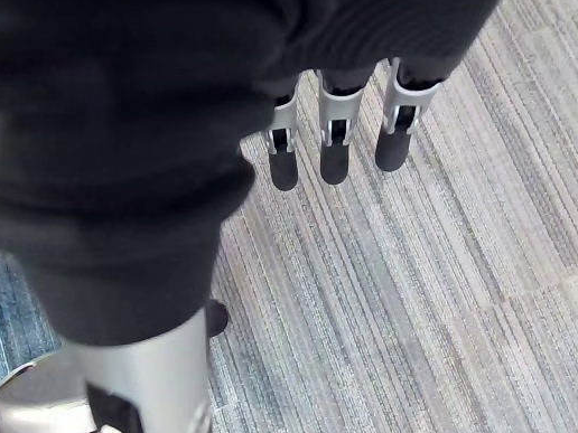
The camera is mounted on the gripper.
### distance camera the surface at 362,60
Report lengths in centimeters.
Around 7.7 centimeters.

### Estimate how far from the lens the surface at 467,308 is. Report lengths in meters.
Around 0.534 meters.

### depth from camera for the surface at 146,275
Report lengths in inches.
Around 2.7 inches.

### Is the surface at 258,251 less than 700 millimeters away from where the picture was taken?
Yes.

